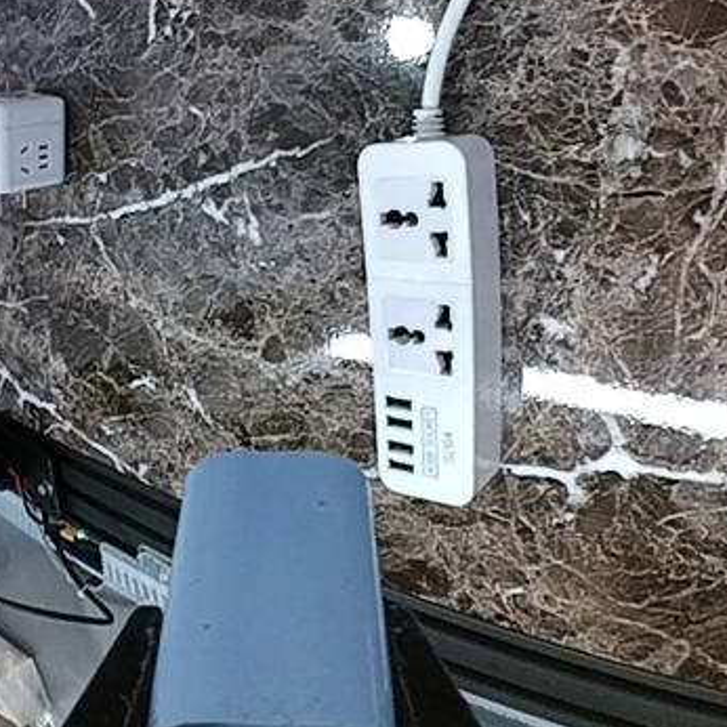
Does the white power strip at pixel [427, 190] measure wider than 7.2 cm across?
No.
